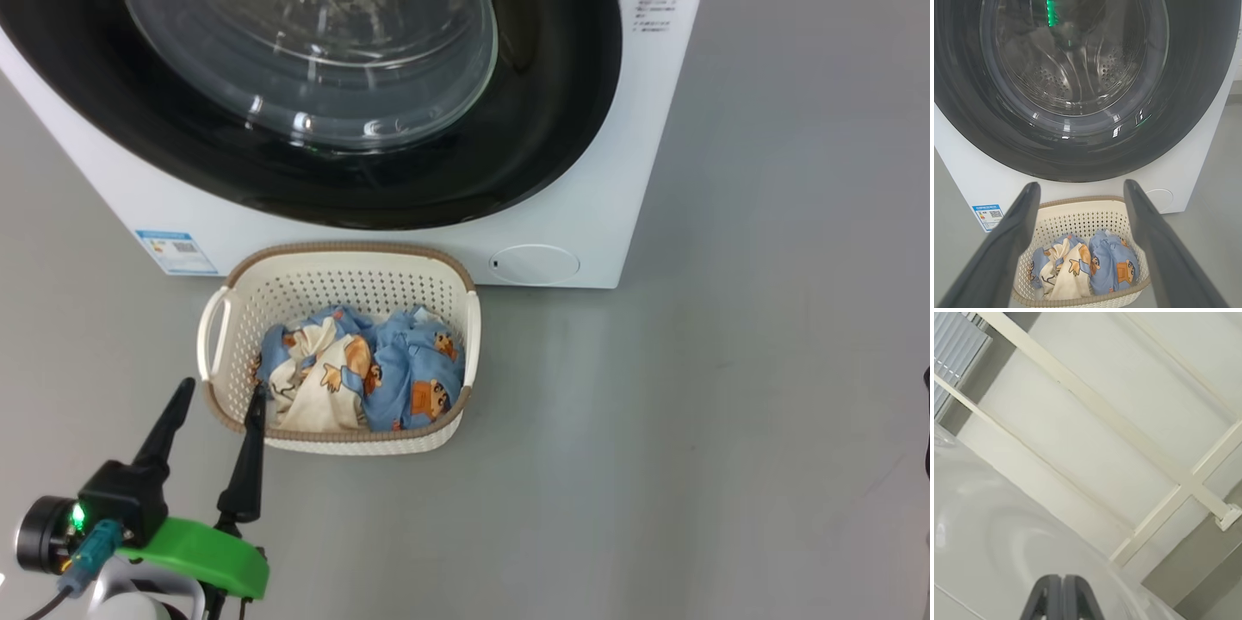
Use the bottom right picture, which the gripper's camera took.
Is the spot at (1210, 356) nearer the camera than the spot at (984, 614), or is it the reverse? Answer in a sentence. The spot at (984, 614) is closer to the camera.
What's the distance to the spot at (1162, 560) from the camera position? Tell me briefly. 121.9 centimeters or so.
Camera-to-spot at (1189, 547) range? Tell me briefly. 121.7 centimeters, roughly.
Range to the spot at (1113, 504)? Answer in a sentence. The depth is 115.3 centimeters.
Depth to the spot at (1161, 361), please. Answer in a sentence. I'd say 107.7 centimeters.
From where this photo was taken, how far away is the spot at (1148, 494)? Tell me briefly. 114.4 centimeters, roughly.
